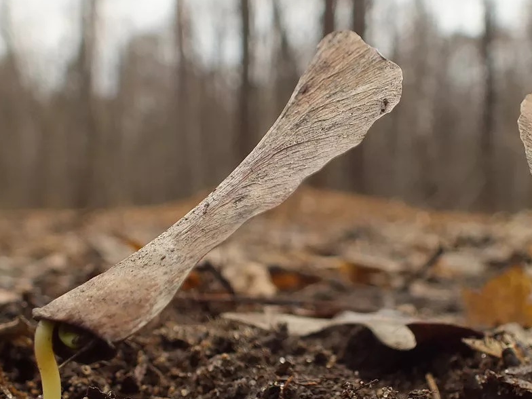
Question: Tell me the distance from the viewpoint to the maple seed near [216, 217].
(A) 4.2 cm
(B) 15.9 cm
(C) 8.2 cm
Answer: C

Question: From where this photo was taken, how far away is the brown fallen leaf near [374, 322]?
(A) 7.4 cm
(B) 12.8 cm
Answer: B

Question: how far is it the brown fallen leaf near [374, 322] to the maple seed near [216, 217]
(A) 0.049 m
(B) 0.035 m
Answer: A

